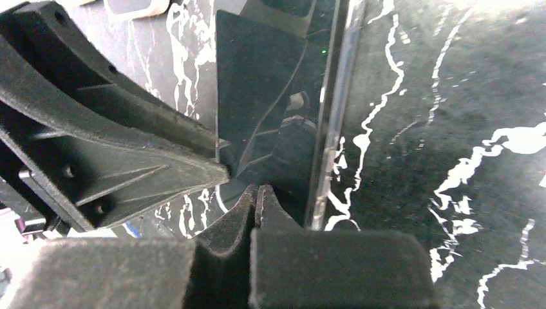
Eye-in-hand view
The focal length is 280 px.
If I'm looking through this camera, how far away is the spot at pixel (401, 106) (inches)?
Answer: 4.4 in
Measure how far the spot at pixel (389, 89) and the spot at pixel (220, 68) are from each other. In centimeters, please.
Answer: 9.7 cm
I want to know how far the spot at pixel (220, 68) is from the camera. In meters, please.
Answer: 0.164 m
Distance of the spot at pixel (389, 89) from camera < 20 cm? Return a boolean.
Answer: true
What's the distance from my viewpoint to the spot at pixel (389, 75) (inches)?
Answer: 4.4 in
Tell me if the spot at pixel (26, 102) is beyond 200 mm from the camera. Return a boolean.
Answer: false
